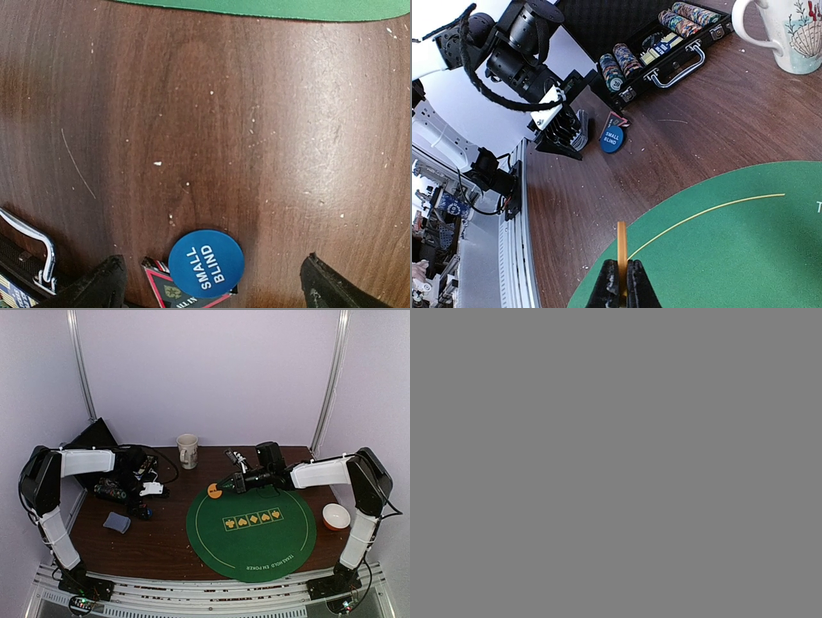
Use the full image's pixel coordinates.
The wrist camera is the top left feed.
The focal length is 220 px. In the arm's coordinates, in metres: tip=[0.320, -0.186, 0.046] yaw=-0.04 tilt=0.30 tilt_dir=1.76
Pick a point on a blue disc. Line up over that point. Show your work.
Blue disc: pixel (205, 263)
Going straight down, the gripper lands at: (217, 238)
Error right in the image ≈ -0.007 m
Error up in the image ≈ -0.016 m
Image right, in the arm's axes = (cos(yaw), sin(yaw)) = (cos(-0.04), sin(-0.04)) = (0.999, -0.040)
Image up, in the arm's axes = (-sin(yaw), cos(yaw)) = (0.040, 0.999)
Move = error right * image right + error up * image up = -0.007 * (0.999, -0.040) + (-0.016) * (0.040, 0.999) = (-0.008, -0.016) m
Goal = tip + move = (0.320, -0.186) + (-0.008, -0.016) = (0.312, -0.202) m
Length of the move = sqrt((-0.008)^2 + (-0.016)^2) = 0.018 m
Lined up before the move (within 0.02 m)? 0.018 < 0.02, so yes
